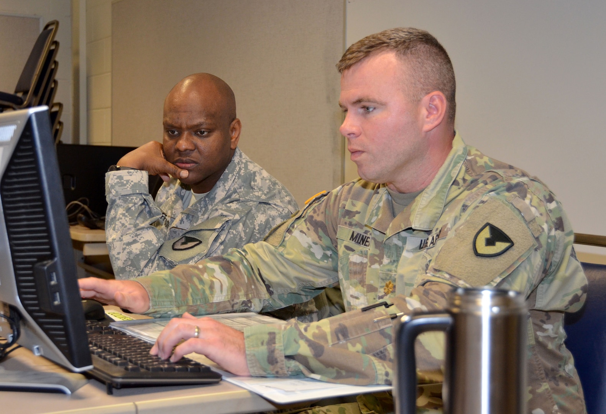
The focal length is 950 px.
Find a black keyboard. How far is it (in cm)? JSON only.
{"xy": [137, 362], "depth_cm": 121.1}
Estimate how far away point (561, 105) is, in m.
2.025
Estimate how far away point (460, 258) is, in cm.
129.5
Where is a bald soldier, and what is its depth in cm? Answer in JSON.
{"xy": [196, 191], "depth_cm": 223.7}
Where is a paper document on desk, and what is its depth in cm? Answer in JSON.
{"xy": [254, 385], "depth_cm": 120.0}
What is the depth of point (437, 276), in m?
1.297
